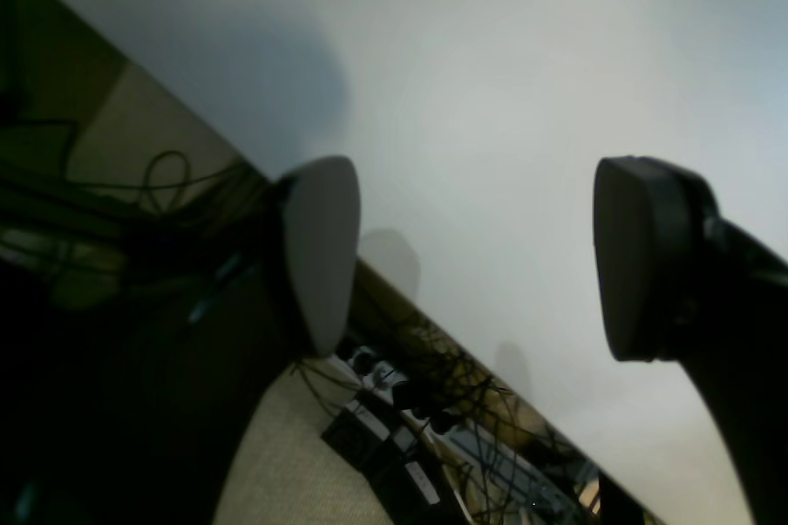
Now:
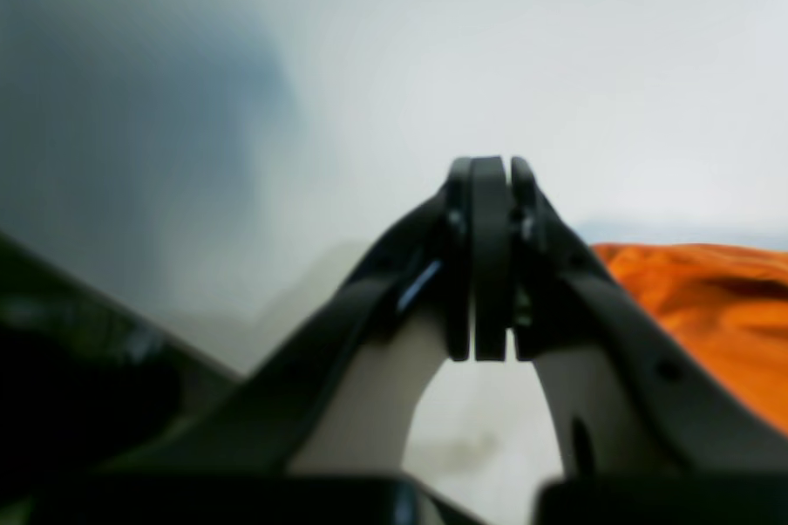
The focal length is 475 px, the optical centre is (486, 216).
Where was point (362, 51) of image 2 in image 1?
[623, 64]
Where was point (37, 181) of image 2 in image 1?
[285, 114]
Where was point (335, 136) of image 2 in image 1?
[590, 137]
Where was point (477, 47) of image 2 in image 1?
[730, 85]
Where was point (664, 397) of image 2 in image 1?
on the gripper
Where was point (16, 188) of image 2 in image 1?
[261, 116]
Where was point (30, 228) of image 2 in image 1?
[269, 159]
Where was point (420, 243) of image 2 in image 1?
on the gripper
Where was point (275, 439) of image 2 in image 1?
on the gripper
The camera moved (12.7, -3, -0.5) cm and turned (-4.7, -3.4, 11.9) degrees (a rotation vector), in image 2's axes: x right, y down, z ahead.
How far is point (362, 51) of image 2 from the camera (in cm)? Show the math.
Match in image 1: (623, 64)
Lens distortion: small
With the camera's turn undone = (623, 64) rotated by (4.7, 3.4, -11.9) degrees = (619, -13)
Parallax in x = 619 - 362 = 257 px
Pixels from centre = 619 - 486 = 133 px
Depth = (focal length × move right - pixels from centre × move ahead) / parallax = (475 × 12.7 - 133 × (-0.5)) / 257 = (6032.5 - (-66.5)) / 257 = 6099 / 257 = 23.7 cm
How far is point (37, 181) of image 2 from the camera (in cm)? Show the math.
Match in image 1: (285, 114)
Lens distortion: small
With the camera's turn undone = (285, 114) rotated by (4.7, 3.4, -11.9) degrees = (294, 117)
Parallax in x = 294 - 37 = 257 px
Pixels from centre = 294 - 486 = -192 px
Depth = (focal length × move right - pixels from centre × move ahead) / parallax = (475 × 12.7 - (-192) × (-0.5)) / 257 = (6032.5 - 96) / 257 = 5936.5 / 257 = 23.1 cm
